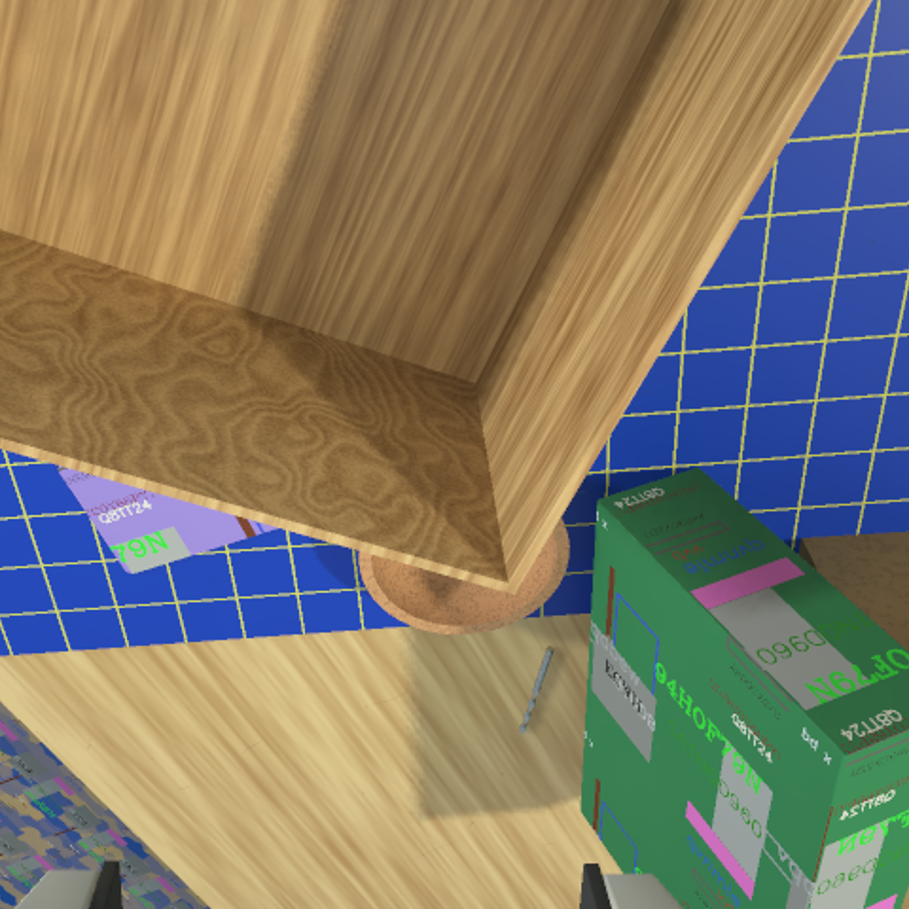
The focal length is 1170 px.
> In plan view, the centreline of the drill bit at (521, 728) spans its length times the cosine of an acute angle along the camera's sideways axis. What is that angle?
78°
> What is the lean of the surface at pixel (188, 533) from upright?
90°
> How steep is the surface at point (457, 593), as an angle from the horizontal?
52°
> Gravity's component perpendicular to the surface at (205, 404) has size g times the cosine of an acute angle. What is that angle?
90°
